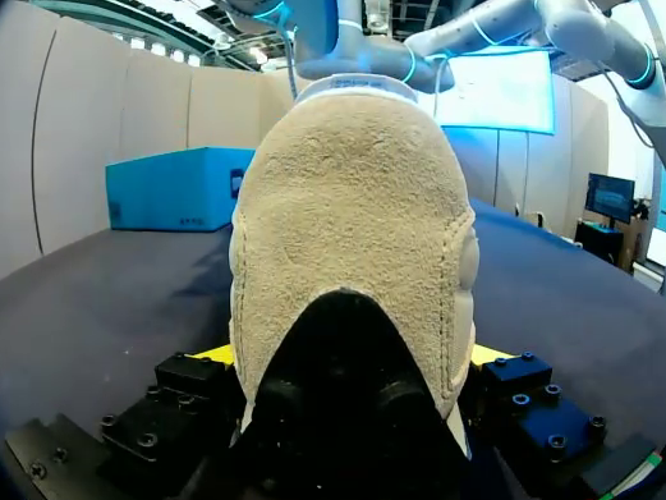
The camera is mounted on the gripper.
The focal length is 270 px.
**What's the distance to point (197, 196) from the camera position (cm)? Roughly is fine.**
40

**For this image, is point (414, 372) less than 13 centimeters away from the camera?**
Yes.

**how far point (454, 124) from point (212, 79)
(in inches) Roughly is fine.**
87

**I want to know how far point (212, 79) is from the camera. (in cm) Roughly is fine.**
205

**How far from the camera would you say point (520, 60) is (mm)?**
1158

